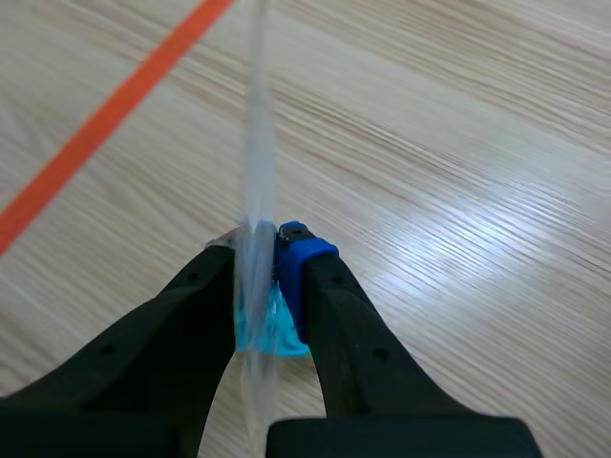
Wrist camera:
Pixel (109,163) and pixel (330,345): which one is nearer to the camera? Tell me briefly. -> Pixel (330,345) is nearer the lens.
Tell me the distance between the camera and pixel (177,39). [cm] A rough figure will do. Tell me briefly. -> About 26 cm from the camera.
How far back from the lens is pixel (271,418)? [cm] A rough figure will do. Tell me briefly. -> 17 cm from the camera.
Is pixel (204,377) further away from the camera than pixel (283,156)? -> no
Looking at this photo, what's the depth of pixel (295,197)? [cm] A rough figure will do. Tell me briefly. -> That's 21 cm.
Based on this photo, what's the distance between pixel (330,345) and pixel (295,197)? [cm] A rough figure will do. Tell me briefly. -> Roughly 14 cm in a straight line.
So how far is pixel (271,418) from pixel (283,156)? [cm] A rough figure will do. Tell me briefly. -> It's about 14 cm.
